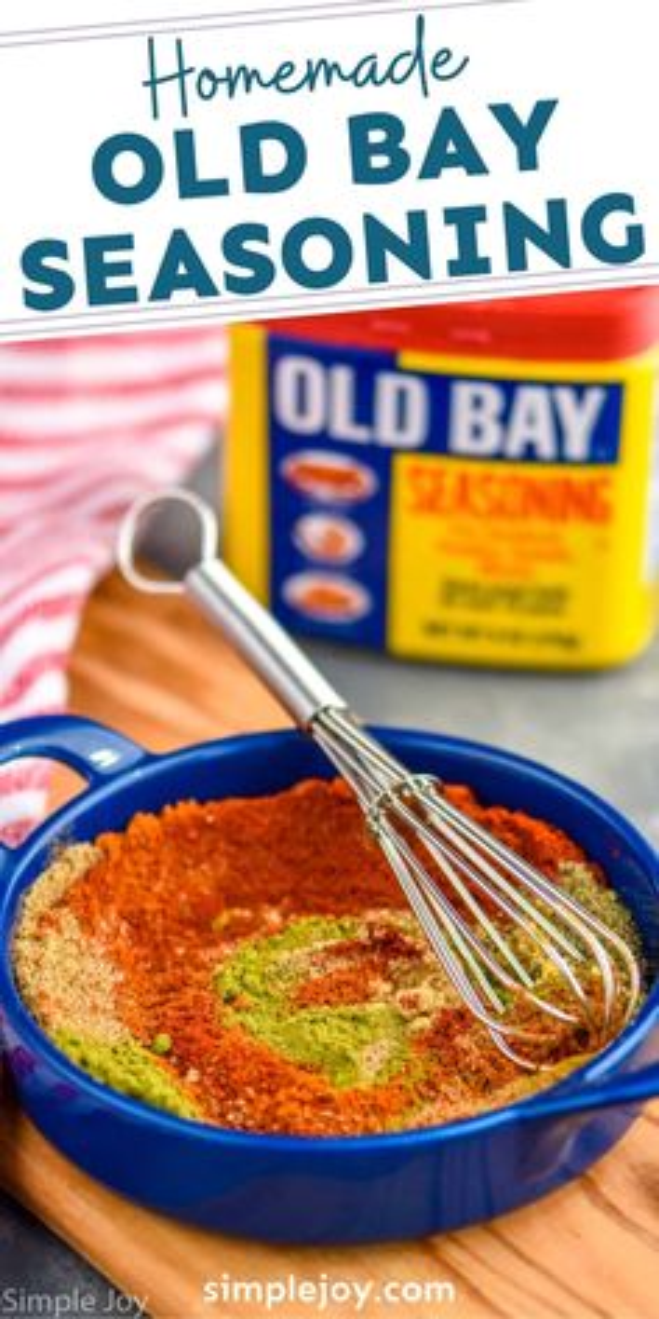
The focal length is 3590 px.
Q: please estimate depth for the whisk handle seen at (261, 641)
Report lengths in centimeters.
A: 68.8 centimeters.
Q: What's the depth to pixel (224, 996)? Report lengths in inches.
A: 24.8 inches.
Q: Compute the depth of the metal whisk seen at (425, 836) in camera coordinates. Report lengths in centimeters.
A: 64.3 centimeters.
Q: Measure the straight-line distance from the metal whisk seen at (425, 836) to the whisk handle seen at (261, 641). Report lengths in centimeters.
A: 6.5 centimeters.
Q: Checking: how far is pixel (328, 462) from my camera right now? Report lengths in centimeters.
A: 74.5 centimeters.
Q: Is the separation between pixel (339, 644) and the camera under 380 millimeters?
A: No.
